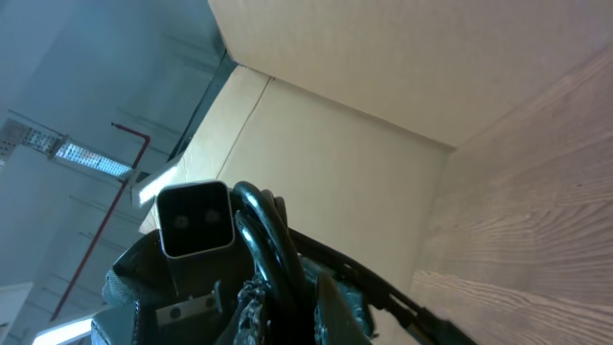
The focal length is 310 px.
The point at [351, 69] has a depth from the camera of 76.9 centimetres.
The distance separating the point at [592, 260] and the point at [450, 282] is roughly 35.4 centimetres.
Of the two, the point at [364, 167] and the point at [450, 282], the farther is the point at [364, 167].
As the crow flies, the point at [364, 167] to the point at [129, 80] is 377.3 centimetres.
Of the pair the point at [592, 260] and the point at [166, 16], the one farther out is the point at [166, 16].
From where the picture was taken, the point at [335, 56] is about 74.6 centimetres away.
The point at [129, 80] sits 378.2 centimetres from the camera.
